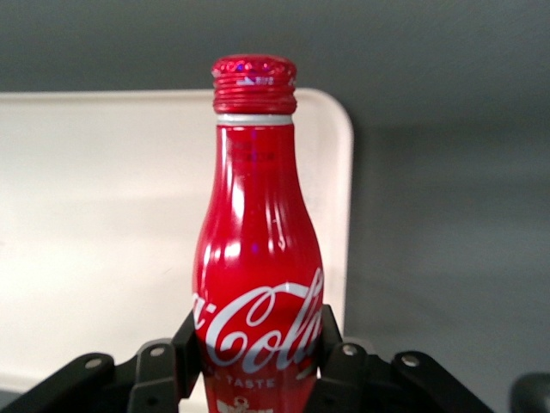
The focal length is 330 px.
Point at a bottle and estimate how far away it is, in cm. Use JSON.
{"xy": [259, 267], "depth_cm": 10.2}
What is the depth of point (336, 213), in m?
0.25
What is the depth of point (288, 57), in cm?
24.6
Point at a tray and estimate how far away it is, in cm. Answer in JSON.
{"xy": [107, 171], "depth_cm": 28.0}
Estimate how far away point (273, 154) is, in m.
0.10
